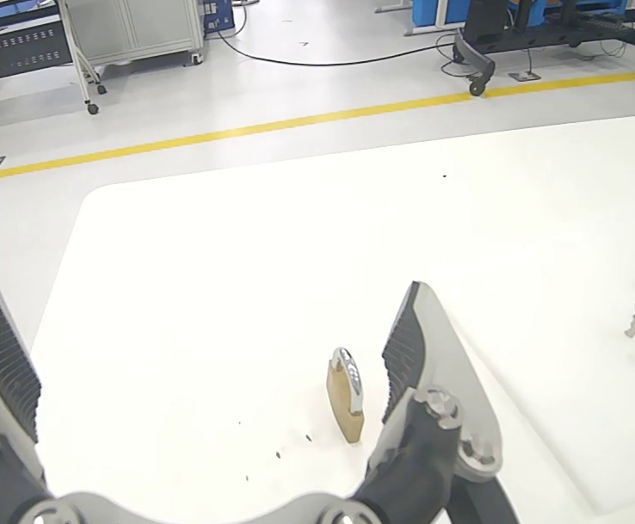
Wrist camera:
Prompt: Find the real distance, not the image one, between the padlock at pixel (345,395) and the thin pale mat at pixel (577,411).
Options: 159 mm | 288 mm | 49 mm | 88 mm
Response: 159 mm

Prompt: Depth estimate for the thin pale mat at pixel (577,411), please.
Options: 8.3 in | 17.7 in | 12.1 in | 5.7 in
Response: 12.1 in

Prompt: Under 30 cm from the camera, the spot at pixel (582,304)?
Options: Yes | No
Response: No

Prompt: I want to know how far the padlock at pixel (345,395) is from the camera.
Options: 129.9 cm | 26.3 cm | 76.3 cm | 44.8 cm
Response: 26.3 cm

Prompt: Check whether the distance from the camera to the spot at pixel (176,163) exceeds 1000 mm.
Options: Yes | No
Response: Yes

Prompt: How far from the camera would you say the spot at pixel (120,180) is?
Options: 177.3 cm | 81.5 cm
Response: 177.3 cm

